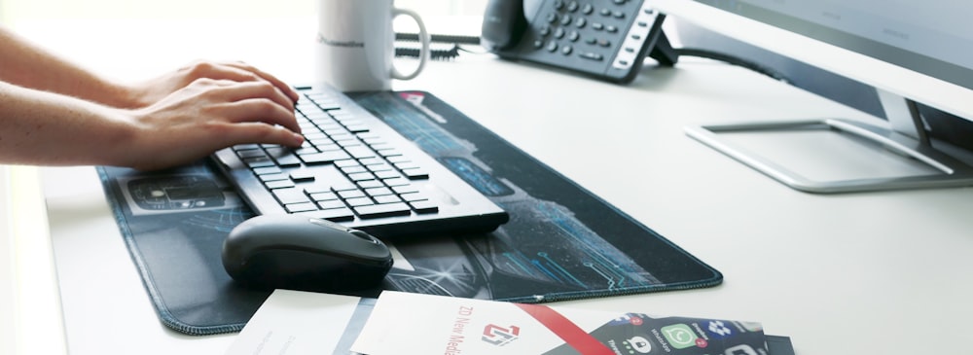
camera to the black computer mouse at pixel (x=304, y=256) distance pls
92.4 cm.
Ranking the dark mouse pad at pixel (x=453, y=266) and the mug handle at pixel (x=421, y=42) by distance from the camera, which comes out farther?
The mug handle.
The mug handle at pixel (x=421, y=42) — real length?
6.2 cm.
